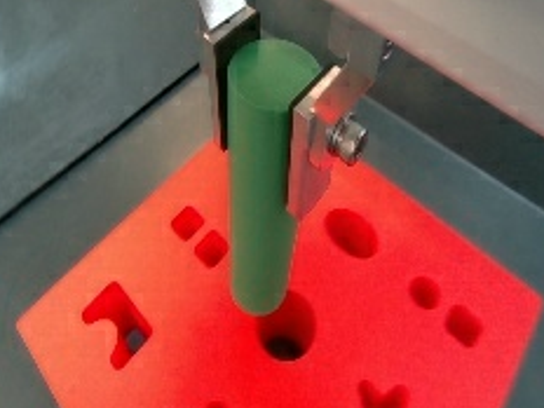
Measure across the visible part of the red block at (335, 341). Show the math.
Physical size ≈ 28.9 cm
Endpoints: (24, 341), (528, 341)
Size in pixels = 528 − 24 = 504 px
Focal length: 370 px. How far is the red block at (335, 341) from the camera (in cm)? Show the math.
Depth = focal length × physical size / size in pixels = 370 × 28.9 / 504 = 21.2 cm
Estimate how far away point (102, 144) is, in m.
0.35
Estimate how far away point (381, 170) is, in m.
0.34
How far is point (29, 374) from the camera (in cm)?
25.4
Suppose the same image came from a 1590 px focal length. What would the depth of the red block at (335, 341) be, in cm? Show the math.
Depth = focal length × physical size / size in pixels = 1590 × 28.9 / 504 = 91.2 cm
